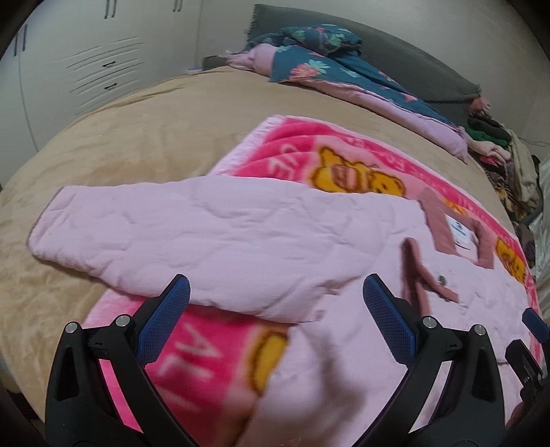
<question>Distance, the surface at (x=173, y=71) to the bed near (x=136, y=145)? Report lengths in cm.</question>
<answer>About 206.1 centimeters apart.</answer>
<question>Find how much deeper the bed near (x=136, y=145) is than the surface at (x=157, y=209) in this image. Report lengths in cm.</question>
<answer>Estimated 16.0 centimeters.</answer>
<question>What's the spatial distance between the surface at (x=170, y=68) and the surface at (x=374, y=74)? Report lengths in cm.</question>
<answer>approx 195.5 centimeters</answer>
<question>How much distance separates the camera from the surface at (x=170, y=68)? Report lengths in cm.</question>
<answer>It's roughly 161.0 centimeters from the lens.</answer>
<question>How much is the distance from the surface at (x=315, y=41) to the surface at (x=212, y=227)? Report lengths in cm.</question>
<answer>Roughly 128.6 centimeters.</answer>
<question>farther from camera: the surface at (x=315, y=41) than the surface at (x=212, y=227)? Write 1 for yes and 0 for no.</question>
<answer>1</answer>
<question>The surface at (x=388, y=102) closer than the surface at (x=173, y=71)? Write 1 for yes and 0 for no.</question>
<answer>1</answer>
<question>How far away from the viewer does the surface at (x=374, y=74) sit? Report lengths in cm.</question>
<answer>The camera is 93.5 centimeters from the surface at (x=374, y=74).</answer>
